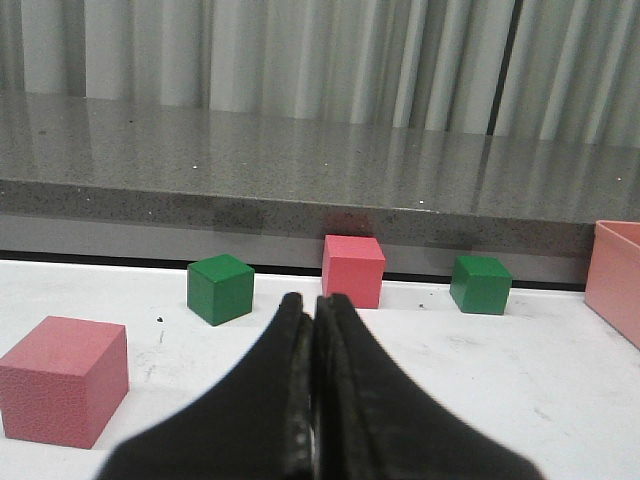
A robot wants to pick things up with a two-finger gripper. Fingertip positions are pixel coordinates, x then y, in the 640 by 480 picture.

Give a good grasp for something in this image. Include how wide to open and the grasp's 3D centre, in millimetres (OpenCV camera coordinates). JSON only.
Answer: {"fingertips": [[178, 294], [261, 294]], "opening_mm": 83, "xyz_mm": [-102, 78, 499]}

